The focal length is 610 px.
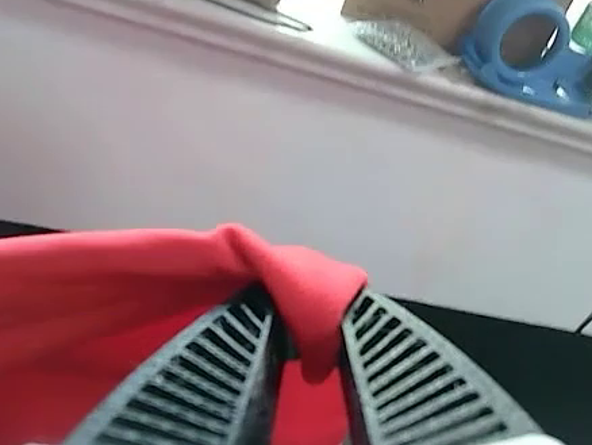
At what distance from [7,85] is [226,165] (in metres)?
0.188

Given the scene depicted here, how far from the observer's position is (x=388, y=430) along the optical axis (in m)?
0.089

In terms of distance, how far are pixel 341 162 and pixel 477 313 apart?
0.249m

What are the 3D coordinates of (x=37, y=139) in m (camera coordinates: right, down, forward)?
(-0.221, -0.071, 0.542)

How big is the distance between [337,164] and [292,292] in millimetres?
455

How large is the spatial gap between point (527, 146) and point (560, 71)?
90 millimetres

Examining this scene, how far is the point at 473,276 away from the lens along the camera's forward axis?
65.4 centimetres

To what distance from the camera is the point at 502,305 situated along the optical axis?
2.223 feet

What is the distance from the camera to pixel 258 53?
50.0cm

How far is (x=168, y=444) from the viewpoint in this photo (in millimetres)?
88

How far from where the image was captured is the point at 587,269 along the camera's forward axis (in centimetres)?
65.0

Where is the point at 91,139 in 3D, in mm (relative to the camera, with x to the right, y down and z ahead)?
(-177, -72, 545)

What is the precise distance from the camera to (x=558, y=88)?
577mm

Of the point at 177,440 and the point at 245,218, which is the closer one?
the point at 177,440

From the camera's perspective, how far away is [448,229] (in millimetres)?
618

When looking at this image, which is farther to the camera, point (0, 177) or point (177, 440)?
point (0, 177)

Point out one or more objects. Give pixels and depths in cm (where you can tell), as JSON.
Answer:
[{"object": "red shirt", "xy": [77, 294]}, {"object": "white ledge", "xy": [321, 64], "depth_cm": 50.8}]
